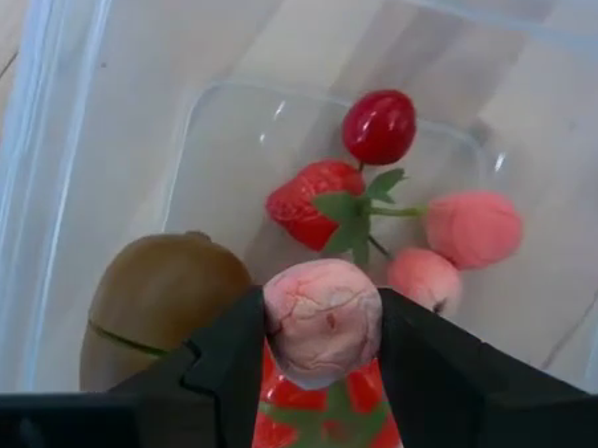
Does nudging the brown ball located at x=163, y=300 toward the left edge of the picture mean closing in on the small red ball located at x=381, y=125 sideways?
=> No.
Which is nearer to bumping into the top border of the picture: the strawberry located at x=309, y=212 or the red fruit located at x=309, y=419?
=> The strawberry.
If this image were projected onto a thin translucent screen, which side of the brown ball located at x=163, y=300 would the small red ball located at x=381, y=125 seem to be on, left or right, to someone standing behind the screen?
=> Left.
